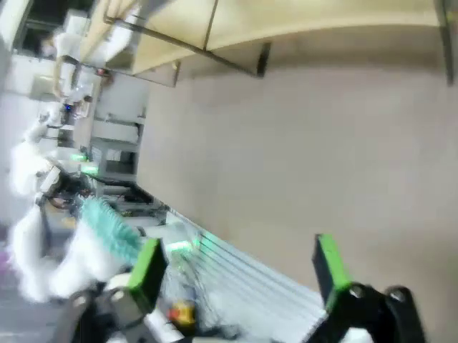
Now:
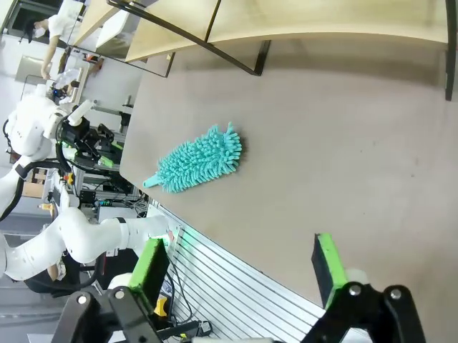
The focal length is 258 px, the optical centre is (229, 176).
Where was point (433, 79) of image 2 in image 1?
[434, 65]
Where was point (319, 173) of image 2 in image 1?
[326, 170]
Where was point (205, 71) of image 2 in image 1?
[210, 77]
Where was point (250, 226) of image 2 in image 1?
[263, 228]
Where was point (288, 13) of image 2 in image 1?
[279, 13]
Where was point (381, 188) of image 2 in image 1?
[389, 181]
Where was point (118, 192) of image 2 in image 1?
[139, 202]
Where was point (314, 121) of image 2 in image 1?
[318, 118]
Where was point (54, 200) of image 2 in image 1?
[76, 213]
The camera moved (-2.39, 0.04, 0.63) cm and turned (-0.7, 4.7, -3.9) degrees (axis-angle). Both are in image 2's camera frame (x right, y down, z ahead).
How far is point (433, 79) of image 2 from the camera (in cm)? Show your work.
Match in image 1: (434, 65)
Lens distortion: too large to triangulate
Depth by eye ≈ 30.1 cm
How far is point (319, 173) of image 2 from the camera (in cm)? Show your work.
Match in image 1: (326, 170)
Lens distortion: too large to triangulate
Depth by eye ≈ 43.8 cm
